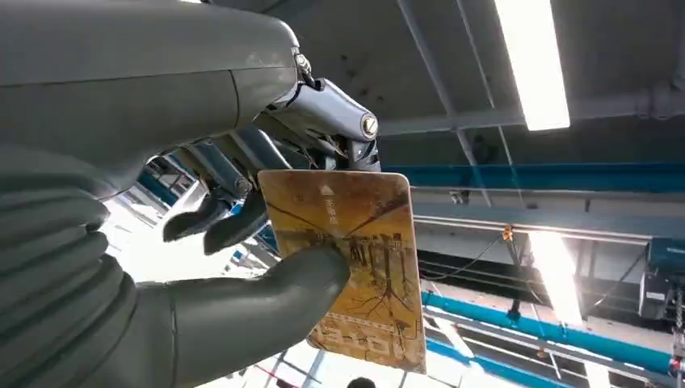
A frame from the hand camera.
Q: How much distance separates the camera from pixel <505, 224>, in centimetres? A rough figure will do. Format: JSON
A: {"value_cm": 221}
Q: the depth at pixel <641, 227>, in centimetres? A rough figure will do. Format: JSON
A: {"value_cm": 183}
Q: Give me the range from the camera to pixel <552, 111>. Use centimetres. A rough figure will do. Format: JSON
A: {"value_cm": 148}
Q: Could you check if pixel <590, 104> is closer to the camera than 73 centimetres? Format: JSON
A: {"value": false}
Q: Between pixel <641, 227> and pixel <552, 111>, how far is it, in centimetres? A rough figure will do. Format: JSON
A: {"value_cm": 93}
